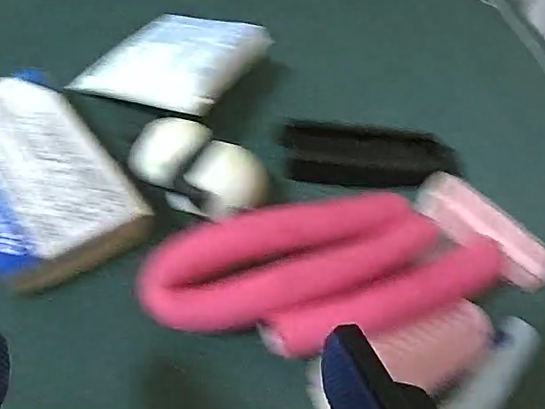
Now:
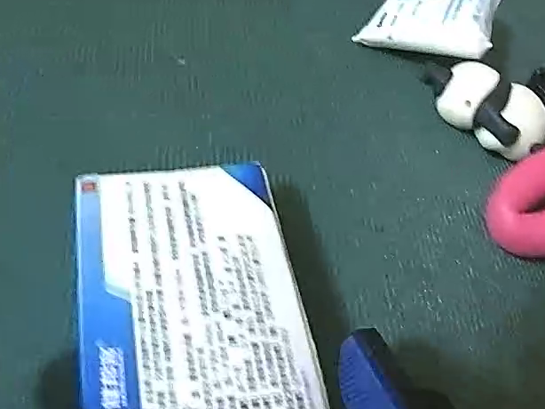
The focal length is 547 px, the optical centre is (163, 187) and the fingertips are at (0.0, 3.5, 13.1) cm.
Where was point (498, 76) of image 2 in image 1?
[207, 135]
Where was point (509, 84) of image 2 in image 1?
[217, 143]
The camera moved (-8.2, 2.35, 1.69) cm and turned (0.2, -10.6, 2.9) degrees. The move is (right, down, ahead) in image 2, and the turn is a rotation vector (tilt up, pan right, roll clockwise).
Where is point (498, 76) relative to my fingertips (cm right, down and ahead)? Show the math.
Match in image 1: (207, 135)
Lens distortion: too large to triangulate
Depth by eye ≈ 18.6 cm
Right of the camera ≈ 13.4 cm
Down from the camera ≈ -4.4 cm
Offset = (right, down, depth) − fingertips = (13.4, -4.4, 18.6) − (0.0, 3.5, 13.1) = (13.4, -7.9, 5.5) cm
Between the fingers? no
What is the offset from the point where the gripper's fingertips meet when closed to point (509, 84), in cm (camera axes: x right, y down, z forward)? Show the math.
Match in image 1: (217, 143)
Lens distortion: too large to triangulate
Depth by eye ≈ 18.4 cm
Right of the camera ≈ 13.8 cm
Down from the camera ≈ -4.1 cm
Offset = (right, down, depth) − fingertips = (13.8, -4.1, 18.4) − (0.0, 3.5, 13.1) = (13.8, -7.6, 5.3) cm
Between the fingers? no
